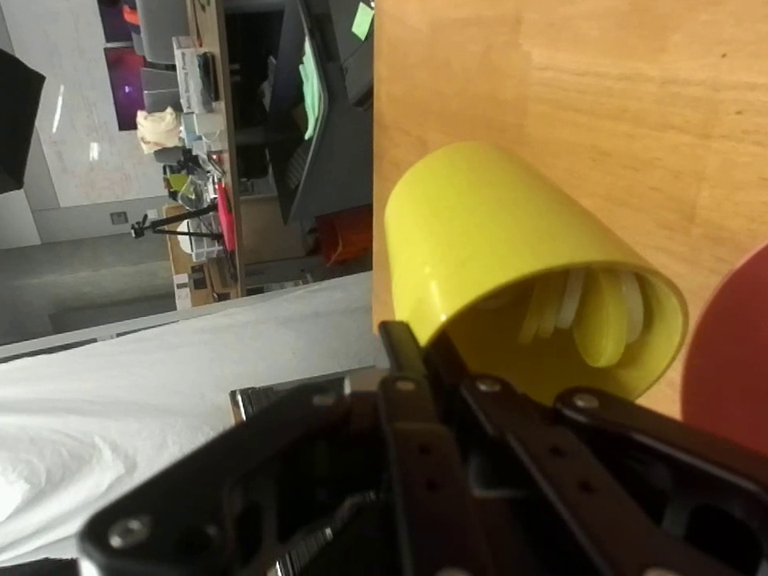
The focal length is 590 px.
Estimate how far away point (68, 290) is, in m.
6.372
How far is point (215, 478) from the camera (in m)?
0.096
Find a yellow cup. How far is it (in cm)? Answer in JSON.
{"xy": [490, 230], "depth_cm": 15.5}
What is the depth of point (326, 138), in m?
2.052
